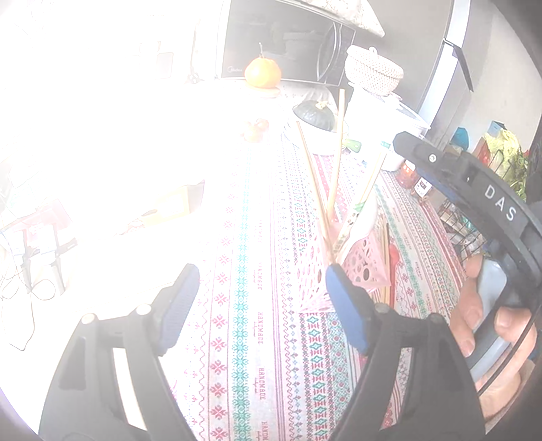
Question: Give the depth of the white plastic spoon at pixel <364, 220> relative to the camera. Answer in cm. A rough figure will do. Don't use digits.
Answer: Twenty centimetres

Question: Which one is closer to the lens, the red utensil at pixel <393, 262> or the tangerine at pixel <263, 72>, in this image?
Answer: The red utensil

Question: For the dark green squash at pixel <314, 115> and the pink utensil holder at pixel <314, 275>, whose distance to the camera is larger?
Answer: The dark green squash

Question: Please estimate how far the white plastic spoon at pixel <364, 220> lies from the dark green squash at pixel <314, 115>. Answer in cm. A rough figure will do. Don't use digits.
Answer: Thirty-one centimetres

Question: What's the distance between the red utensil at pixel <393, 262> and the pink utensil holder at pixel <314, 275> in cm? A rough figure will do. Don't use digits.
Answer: Twenty centimetres

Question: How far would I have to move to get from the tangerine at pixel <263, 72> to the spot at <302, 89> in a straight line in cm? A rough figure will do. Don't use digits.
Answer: Thirty-one centimetres

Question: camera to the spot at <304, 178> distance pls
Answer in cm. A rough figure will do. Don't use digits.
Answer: Forty-one centimetres

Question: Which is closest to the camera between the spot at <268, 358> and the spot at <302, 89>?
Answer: The spot at <268, 358>

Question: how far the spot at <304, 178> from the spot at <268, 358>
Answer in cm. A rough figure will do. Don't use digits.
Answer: Thirty-two centimetres

